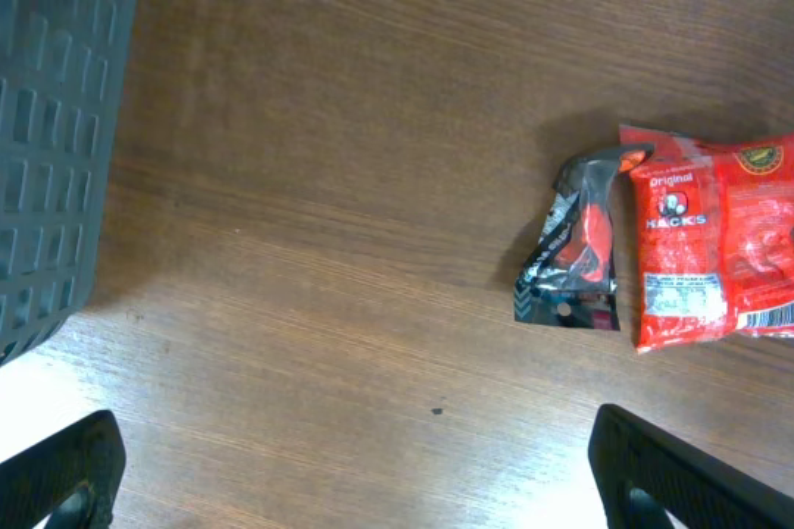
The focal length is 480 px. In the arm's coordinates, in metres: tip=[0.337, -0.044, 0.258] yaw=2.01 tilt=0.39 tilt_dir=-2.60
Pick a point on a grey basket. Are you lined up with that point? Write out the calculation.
Grey basket: pixel (8, 65)
Spot straight below the gripper: (374, 287)
Gap right in the picture ≈ -0.173 m
Gap up in the picture ≈ 0.120 m
Picture right, in the arm's axes = (cos(yaw), sin(yaw)) = (cos(2.01), sin(2.01)) = (-0.425, 0.905)
Picture up, in the arm's axes = (-sin(yaw), cos(yaw)) = (-0.905, -0.425)
Move = gap right × picture right + gap up × picture up = -0.173 × (-0.425, 0.905) + 0.120 × (-0.905, -0.425) = (-0.035, -0.208) m
New position = tip + move = (0.337, -0.044) + (-0.035, -0.208) = (0.302, -0.252) m
Length of the move = √((-0.035)² + (-0.208)²) = 0.211 m
Lined up (within 0.02 m)? 0.211 ≥ 0.02, so no
